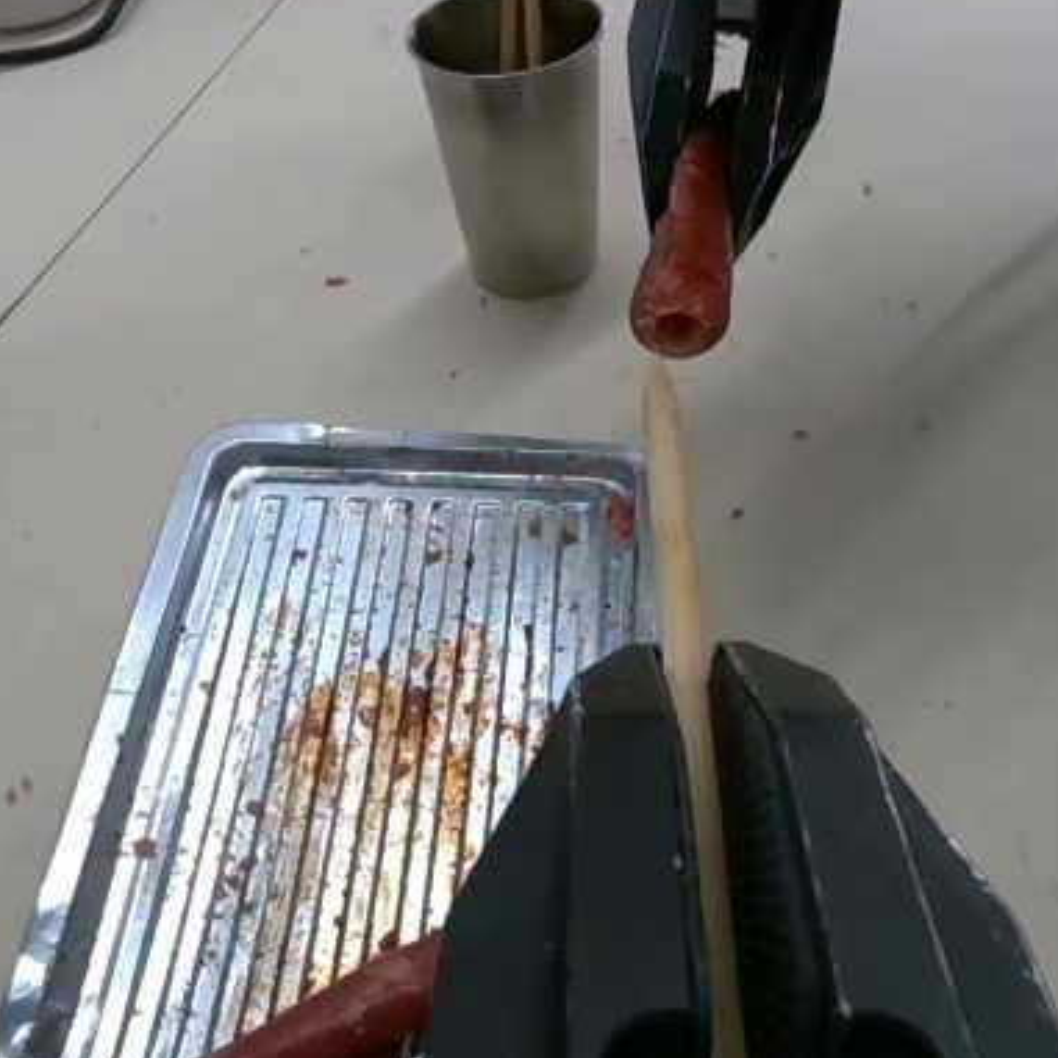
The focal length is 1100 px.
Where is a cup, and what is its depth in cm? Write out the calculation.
Location: (509, 134)
Edges: (437, 136), (598, 136)
Size in pixels = 598 − 437 = 161 px
True size ≈ 5.1 cm
Distance = focal length × true size ÷ size in pixels = 1100 × 5.1 ÷ 161 = 34.8 cm
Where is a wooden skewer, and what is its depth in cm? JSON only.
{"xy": [678, 567], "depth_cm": 12.1}
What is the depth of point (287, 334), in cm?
38.2
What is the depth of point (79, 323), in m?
0.40
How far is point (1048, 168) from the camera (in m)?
0.41
